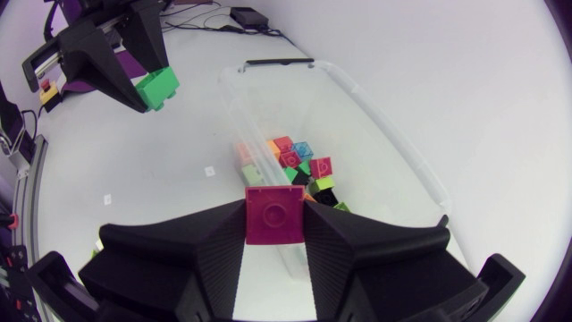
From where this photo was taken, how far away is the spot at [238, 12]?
Estimated at 802 mm.

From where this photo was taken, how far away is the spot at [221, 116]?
Estimated at 418 mm.

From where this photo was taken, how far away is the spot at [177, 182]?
Estimated at 307 mm.

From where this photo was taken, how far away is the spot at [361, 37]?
Estimated at 490 mm.

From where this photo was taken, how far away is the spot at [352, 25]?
Estimated at 499 mm.

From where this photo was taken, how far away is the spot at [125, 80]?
Estimated at 108 mm.

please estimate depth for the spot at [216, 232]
Somewhere near 52 mm.

